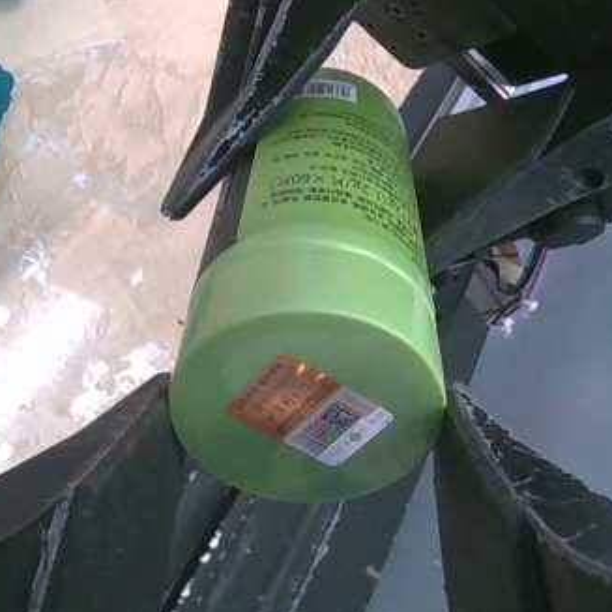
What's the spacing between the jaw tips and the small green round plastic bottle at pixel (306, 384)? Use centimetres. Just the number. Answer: 2.7
